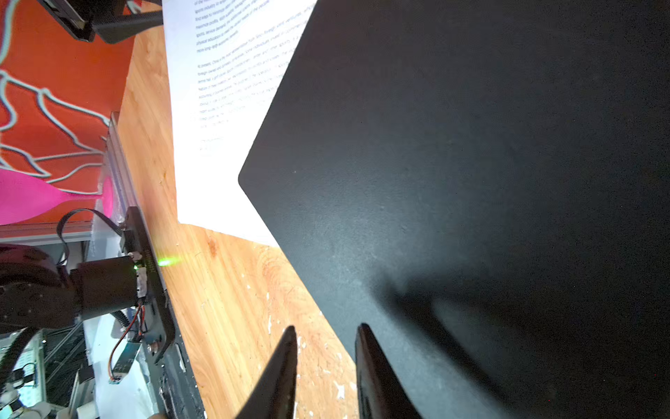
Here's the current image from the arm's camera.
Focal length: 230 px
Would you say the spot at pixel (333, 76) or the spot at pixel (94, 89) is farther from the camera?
The spot at pixel (94, 89)

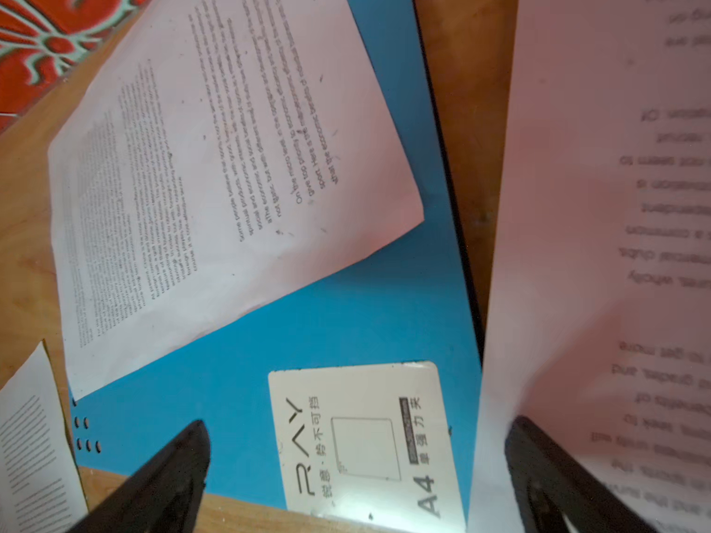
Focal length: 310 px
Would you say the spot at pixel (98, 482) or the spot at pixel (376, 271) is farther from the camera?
The spot at pixel (98, 482)

